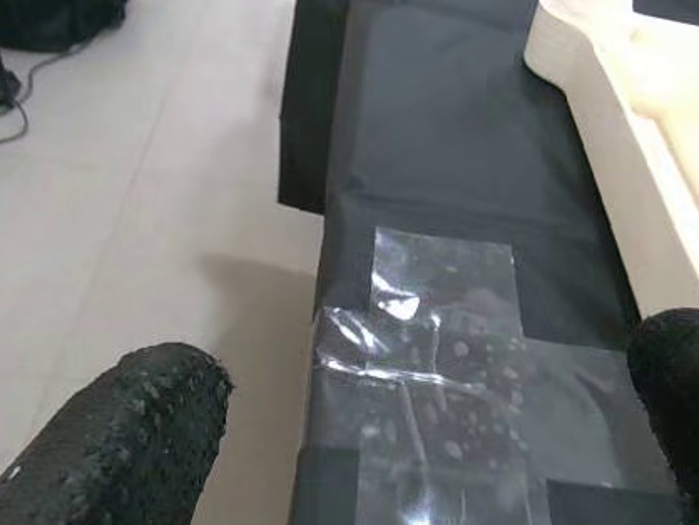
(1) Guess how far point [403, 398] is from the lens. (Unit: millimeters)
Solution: 254 mm
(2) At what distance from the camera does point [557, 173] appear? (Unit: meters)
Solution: 0.371 m
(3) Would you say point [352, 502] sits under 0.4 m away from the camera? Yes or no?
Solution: yes
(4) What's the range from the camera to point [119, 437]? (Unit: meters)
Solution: 0.072 m
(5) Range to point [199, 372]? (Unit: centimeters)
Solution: 9.4 cm
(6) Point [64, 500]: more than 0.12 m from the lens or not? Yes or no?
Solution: no
